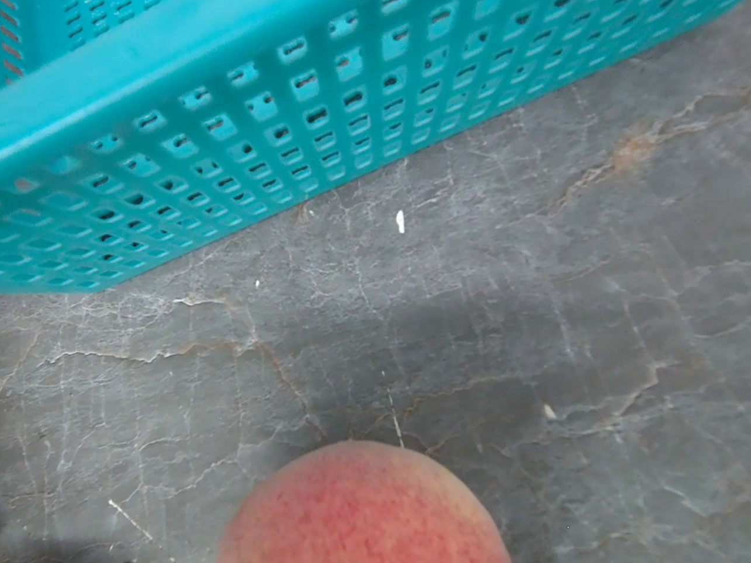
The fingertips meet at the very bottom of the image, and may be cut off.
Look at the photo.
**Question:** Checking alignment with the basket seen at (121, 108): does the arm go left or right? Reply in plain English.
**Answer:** Measured against the claw, the basket seen at (121, 108) lies left.

